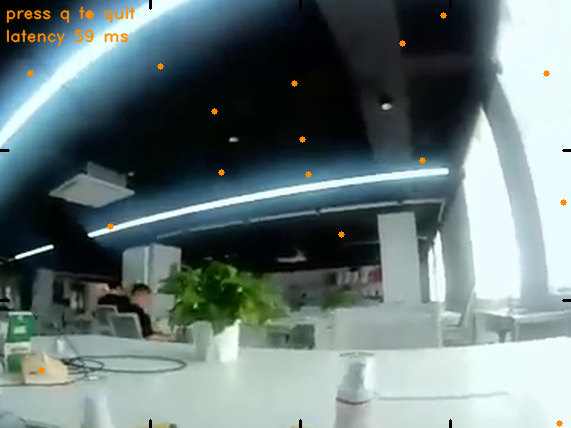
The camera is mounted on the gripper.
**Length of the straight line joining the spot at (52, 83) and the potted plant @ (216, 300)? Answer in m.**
2.3

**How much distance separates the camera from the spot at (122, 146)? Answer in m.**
3.3

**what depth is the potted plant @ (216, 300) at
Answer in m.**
0.9

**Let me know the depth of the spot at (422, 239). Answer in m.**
5.8

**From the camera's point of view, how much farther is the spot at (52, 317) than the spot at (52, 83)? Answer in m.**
2.4

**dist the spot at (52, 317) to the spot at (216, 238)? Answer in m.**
3.4

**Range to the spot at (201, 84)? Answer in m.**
2.6

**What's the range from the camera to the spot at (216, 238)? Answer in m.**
5.9

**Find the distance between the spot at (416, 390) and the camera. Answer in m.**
0.5

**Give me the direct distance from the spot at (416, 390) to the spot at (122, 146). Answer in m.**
3.6

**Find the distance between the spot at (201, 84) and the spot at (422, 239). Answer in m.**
4.9

